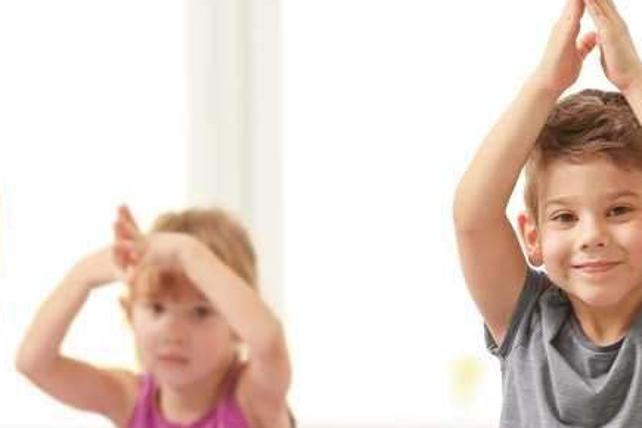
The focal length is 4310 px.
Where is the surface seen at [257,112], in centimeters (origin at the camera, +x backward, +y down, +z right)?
(-852, -20, -13)

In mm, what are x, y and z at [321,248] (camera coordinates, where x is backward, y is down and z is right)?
(-8682, 70, 0)

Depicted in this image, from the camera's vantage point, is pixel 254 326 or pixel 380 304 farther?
pixel 380 304

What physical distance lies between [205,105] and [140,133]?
0.23 m

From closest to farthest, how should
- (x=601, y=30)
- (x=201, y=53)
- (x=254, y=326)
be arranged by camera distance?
(x=601, y=30) < (x=254, y=326) < (x=201, y=53)

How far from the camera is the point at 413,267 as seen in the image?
28.8 feet

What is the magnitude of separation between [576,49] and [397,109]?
5021 mm

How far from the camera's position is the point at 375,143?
8.68 m

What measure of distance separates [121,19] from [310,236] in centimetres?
58

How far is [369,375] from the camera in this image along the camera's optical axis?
877 cm

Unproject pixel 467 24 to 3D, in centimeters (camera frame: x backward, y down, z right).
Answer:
(-863, -38, 29)

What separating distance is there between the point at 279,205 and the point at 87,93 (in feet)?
1.56

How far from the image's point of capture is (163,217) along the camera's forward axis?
16.6 feet

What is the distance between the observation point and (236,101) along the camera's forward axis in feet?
27.8

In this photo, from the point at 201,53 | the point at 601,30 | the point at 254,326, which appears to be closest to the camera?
the point at 601,30

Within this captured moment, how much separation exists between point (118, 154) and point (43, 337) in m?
3.73

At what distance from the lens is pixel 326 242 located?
868 centimetres

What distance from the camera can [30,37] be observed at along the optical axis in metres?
8.71

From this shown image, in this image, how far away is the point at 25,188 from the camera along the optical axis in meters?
8.74

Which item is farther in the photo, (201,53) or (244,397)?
(201,53)

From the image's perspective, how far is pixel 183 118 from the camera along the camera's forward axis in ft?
28.0

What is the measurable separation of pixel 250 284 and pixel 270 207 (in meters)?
3.50
